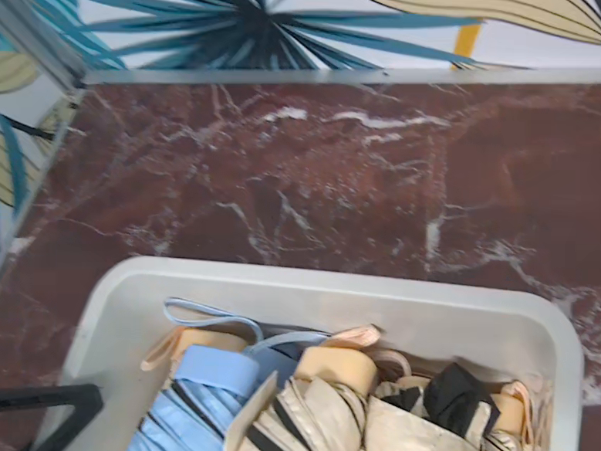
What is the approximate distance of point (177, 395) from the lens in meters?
0.324

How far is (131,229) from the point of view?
58.2 centimetres

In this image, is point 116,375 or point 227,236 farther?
point 227,236

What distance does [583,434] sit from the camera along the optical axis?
323 millimetres

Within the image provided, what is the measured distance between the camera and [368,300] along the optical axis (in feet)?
0.965

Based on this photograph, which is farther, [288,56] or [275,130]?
[288,56]

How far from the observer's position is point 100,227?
0.600 meters

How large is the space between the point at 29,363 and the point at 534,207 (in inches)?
19.50

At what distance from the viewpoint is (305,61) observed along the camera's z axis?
0.619 m

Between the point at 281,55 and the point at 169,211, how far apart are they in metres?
0.205

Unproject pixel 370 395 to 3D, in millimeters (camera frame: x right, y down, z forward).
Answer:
(44, 98, 308)

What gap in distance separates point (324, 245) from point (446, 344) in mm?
202

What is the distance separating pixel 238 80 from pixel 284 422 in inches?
17.33

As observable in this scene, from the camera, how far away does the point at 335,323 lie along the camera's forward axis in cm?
32.4

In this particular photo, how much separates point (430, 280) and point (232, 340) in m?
0.171

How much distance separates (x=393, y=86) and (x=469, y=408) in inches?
13.70

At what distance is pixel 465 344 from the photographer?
292 millimetres

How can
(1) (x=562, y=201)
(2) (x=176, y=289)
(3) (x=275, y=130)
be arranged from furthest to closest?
(3) (x=275, y=130) → (1) (x=562, y=201) → (2) (x=176, y=289)

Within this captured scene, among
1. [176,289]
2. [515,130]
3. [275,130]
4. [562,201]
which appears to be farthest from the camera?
[275,130]

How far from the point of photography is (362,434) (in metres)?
0.293

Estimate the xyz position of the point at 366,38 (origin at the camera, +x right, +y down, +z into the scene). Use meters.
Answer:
(0.074, -0.176, 0.563)

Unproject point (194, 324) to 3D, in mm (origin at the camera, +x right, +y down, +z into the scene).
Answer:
(-70, 66, 373)

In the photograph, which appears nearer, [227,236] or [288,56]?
[227,236]
